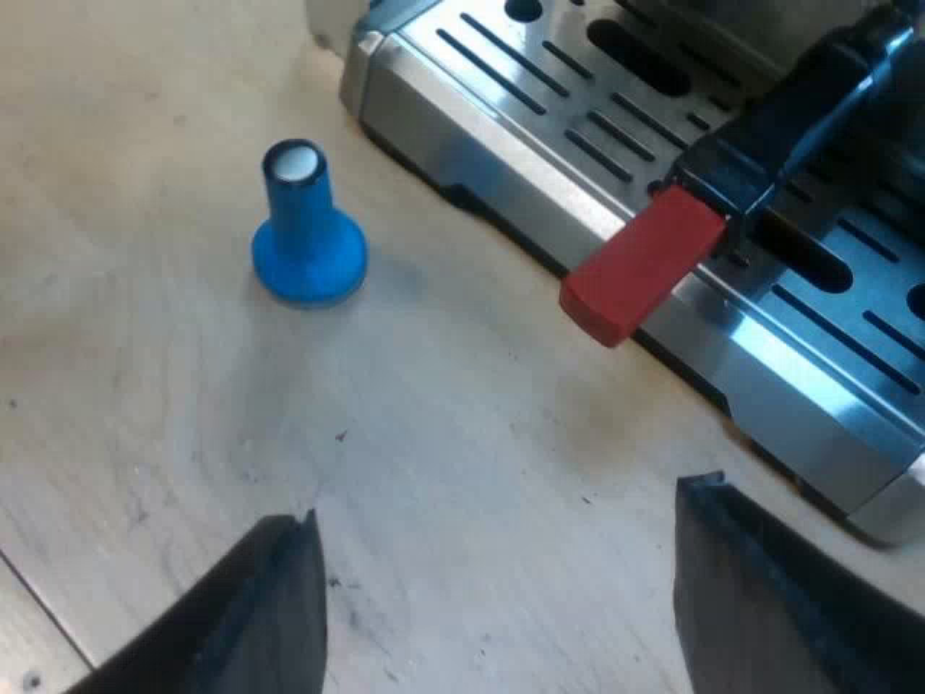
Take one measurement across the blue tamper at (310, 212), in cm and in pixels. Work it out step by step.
Real size ≈ 7.4 cm
Endpoints: (310, 140), (310, 307)
Size in pixels = 307 − 140 = 167 px
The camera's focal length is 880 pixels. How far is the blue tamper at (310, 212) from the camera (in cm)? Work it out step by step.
Distance from the camera = focal length × real size / size in pixels = 880 × 7.4 / 167 = 39.0 cm
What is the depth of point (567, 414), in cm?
38.0
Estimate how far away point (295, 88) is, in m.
0.46
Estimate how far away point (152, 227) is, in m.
0.41
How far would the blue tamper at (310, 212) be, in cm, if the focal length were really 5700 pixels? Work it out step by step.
Distance from the camera = focal length × real size / size in pixels = 5700 × 7.4 / 167 = 252.6 cm
